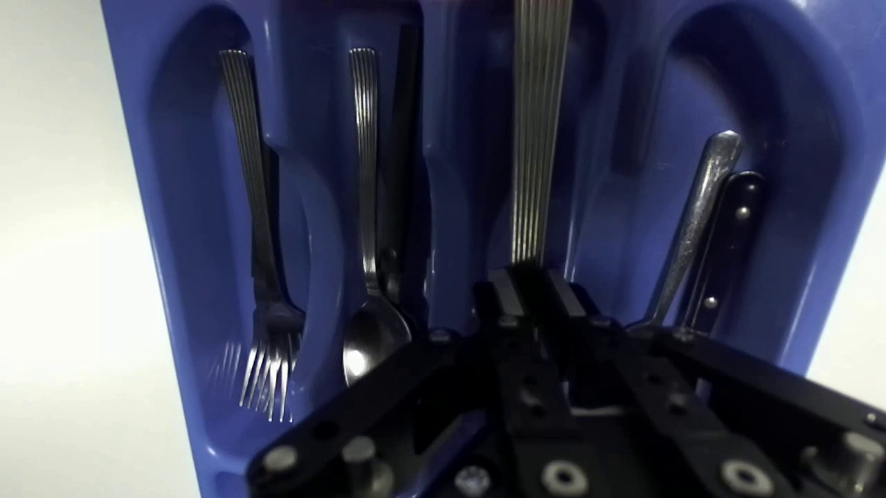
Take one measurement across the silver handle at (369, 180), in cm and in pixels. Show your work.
Physical size ≈ 12.1 cm
Opposite edges: (362, 48), (376, 294)
Size in pixels = √((376 − 362)² + (294 − 48)²) = 246 px
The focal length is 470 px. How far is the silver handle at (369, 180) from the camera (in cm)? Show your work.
Distance = focal length × physical size ÷ size in pixels = 470 × 12.1 ÷ 246 = 23.1 cm
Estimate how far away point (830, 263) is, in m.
0.162
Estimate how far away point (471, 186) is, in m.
0.218
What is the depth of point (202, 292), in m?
0.259
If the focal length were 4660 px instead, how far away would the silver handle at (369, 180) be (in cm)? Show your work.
Distance = focal length × physical size ÷ size in pixels = 4660 × 12.1 ÷ 246 = 229.2 cm
